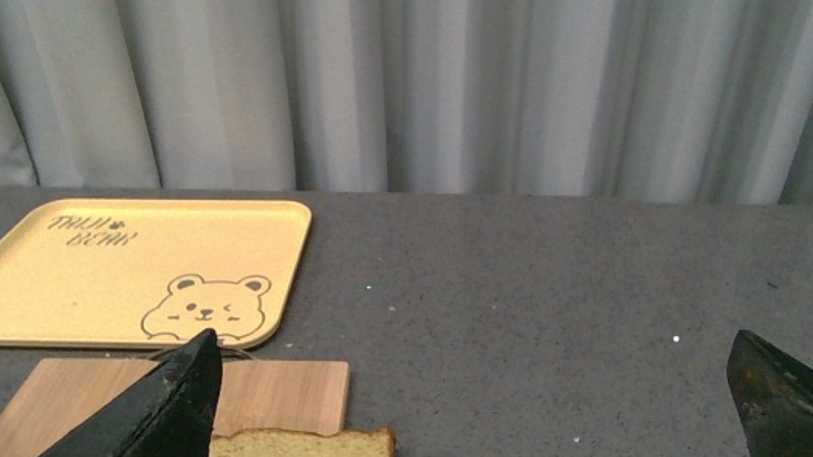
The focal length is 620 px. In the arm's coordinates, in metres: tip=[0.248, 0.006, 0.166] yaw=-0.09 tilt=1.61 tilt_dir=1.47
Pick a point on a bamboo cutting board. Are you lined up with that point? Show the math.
Bamboo cutting board: at (288, 394)
Where the gripper would land if lowered straight down: below the image
Offset right in the image ≈ -0.103 m
Offset up in the image ≈ 0.252 m
Image right, in the arm's axes = (cos(yaw), sin(yaw)) = (cos(-0.09), sin(-0.09)) = (0.996, -0.090)
Image up, in the arm's axes = (-sin(yaw), cos(yaw)) = (0.090, 0.996)
Move = offset right * image right + offset up * image up = -0.103 * (0.996, -0.090) + 0.252 * (0.090, 0.996) = (-0.080, 0.260) m
New position = tip + move = (0.248, 0.006) + (-0.080, 0.260) = (0.168, 0.266) m
Distance to move = sqrt((-0.080)^2 + 0.260^2) = 0.272 m
Lined up (within 0.02 m)? 0.272 >= 0.02, so no
